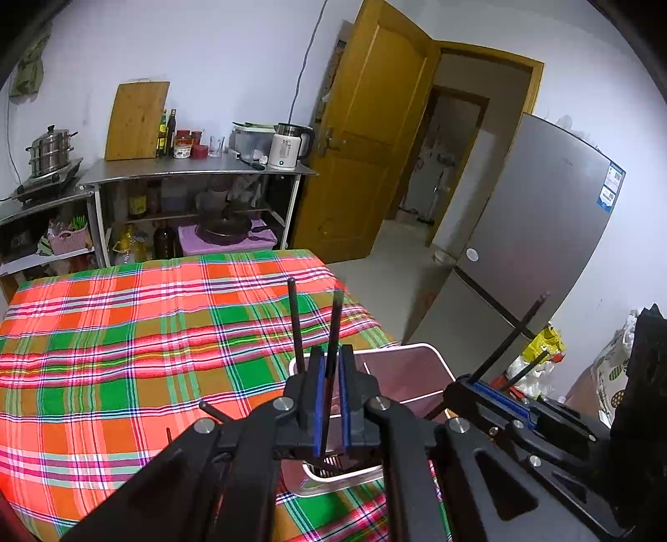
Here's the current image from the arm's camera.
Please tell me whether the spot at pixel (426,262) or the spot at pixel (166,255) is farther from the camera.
The spot at pixel (426,262).
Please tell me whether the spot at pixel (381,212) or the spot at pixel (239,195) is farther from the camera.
The spot at pixel (381,212).
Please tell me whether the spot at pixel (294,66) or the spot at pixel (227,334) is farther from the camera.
The spot at pixel (294,66).
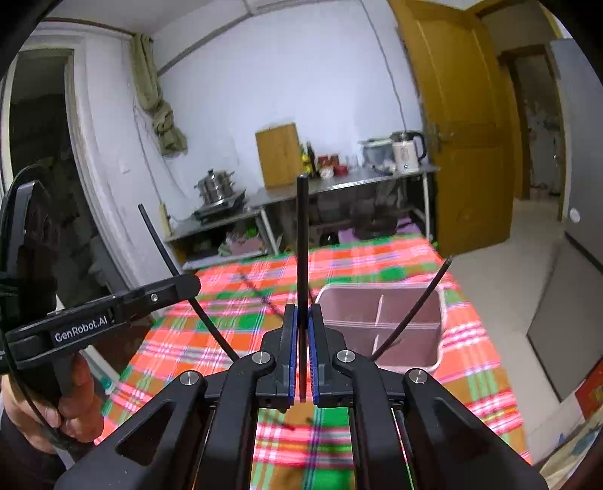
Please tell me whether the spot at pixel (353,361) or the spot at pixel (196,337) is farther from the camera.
The spot at pixel (196,337).
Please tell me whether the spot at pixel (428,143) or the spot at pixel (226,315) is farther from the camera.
The spot at pixel (428,143).
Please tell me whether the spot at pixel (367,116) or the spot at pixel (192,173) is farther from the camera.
The spot at pixel (192,173).
